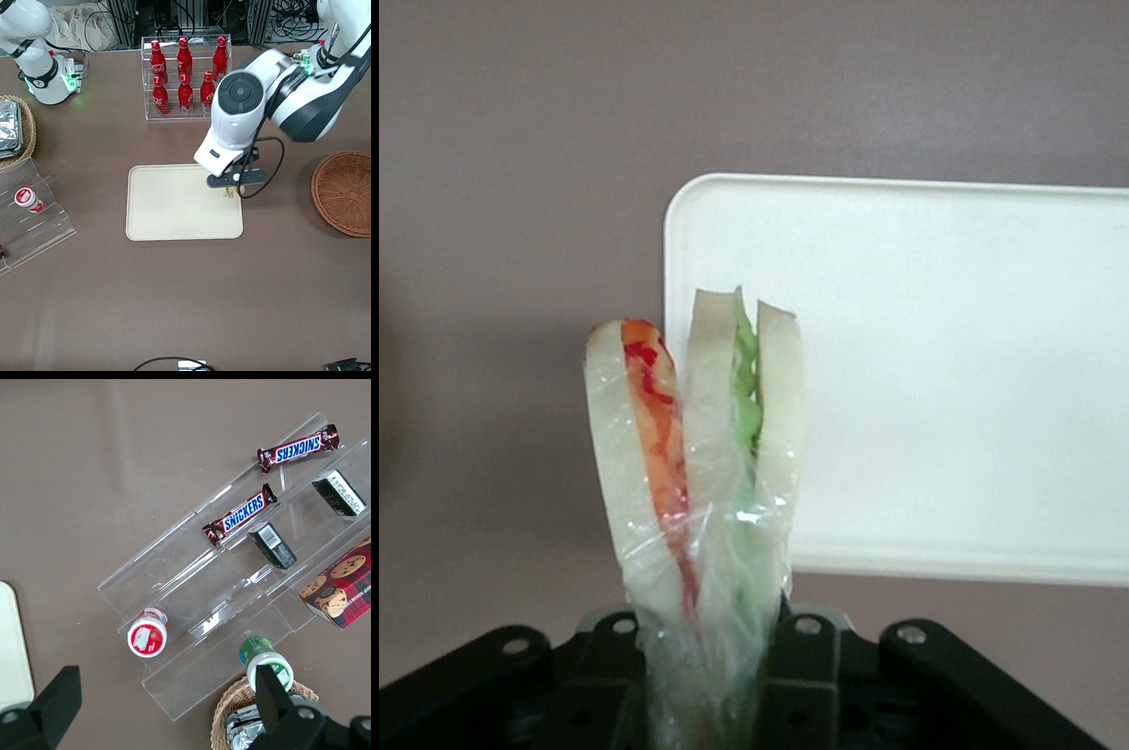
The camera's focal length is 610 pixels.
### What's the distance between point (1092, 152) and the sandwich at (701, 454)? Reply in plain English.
My estimate is 35.8 cm.

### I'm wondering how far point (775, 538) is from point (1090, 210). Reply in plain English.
roughly 35.4 cm

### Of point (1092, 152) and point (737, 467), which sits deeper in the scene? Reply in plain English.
point (1092, 152)

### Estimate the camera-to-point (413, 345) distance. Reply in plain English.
Looks like 42.3 cm.

